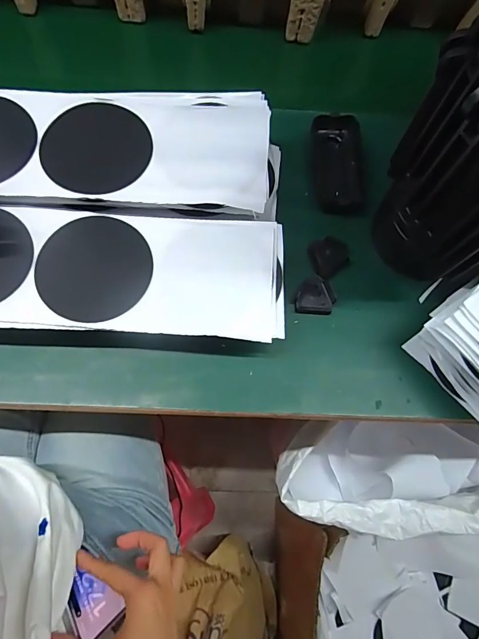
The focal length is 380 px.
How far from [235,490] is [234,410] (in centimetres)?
72.9

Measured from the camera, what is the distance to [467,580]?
747 mm

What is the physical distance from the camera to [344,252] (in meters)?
0.379

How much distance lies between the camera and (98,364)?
0.349m

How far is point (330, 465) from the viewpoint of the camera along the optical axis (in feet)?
2.009

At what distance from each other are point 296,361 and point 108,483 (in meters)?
0.268

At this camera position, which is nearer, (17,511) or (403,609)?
(17,511)

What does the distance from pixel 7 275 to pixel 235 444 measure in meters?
0.776

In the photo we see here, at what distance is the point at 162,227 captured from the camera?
0.340 meters

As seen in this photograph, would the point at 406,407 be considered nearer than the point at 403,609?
Yes

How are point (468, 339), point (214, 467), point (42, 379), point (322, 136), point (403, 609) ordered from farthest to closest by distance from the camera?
point (214, 467)
point (403, 609)
point (322, 136)
point (42, 379)
point (468, 339)

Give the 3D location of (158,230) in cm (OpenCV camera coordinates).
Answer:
(-7.2, -7.9, 33.9)

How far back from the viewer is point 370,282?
1.263 feet

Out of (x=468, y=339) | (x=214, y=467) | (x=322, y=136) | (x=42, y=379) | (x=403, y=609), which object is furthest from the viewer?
(x=214, y=467)

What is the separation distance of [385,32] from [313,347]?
446mm

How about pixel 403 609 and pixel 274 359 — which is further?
pixel 403 609

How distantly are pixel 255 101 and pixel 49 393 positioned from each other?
332mm

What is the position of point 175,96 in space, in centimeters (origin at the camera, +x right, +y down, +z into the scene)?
(-6.0, -21.0, 35.8)

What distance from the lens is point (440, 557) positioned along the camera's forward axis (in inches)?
29.51

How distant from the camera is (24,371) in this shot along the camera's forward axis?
34.6cm

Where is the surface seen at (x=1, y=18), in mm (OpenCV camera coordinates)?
(-311, -394, 498)

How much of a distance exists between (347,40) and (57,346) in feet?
1.742

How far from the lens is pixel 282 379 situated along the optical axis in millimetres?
352
